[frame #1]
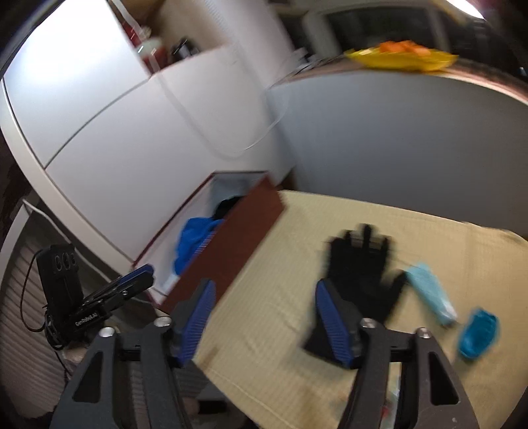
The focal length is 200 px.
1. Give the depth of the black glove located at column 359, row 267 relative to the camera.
0.261m
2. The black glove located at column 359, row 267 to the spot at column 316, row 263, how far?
0.075m
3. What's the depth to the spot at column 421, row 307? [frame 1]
0.193m
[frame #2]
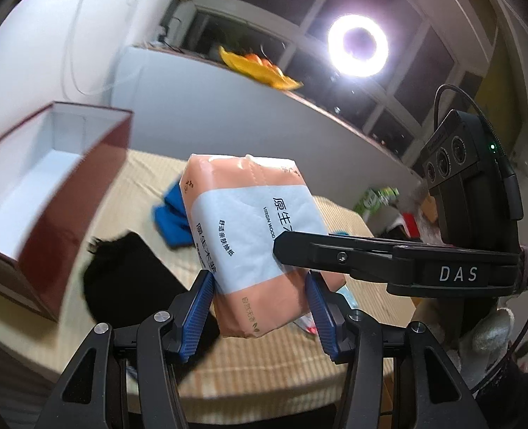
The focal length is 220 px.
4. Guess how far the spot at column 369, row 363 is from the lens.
0.048m
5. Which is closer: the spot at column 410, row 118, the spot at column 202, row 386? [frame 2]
The spot at column 202, row 386
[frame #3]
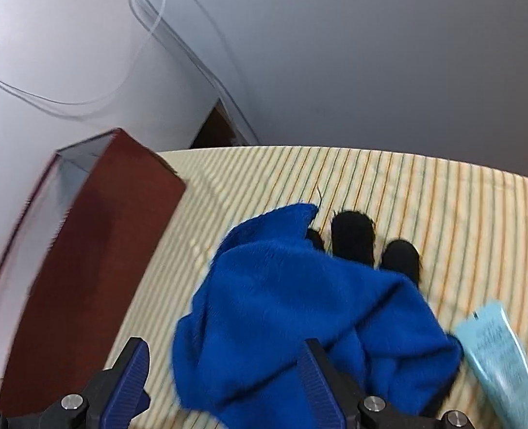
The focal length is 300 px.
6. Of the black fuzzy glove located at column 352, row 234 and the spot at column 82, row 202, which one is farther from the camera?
The spot at column 82, row 202
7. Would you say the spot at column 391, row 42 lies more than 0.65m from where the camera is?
No
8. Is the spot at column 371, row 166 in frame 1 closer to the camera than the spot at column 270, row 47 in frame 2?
Yes
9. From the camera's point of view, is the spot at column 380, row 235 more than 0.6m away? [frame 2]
Yes
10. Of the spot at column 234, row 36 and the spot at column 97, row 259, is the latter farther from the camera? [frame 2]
No
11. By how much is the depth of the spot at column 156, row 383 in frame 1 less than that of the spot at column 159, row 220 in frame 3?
0.241m
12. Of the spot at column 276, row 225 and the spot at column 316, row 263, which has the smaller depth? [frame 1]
The spot at column 316, row 263
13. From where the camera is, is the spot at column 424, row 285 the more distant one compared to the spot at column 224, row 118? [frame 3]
No
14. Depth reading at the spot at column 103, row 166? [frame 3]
0.224m
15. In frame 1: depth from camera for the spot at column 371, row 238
0.272m
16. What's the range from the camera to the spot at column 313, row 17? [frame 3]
0.381m
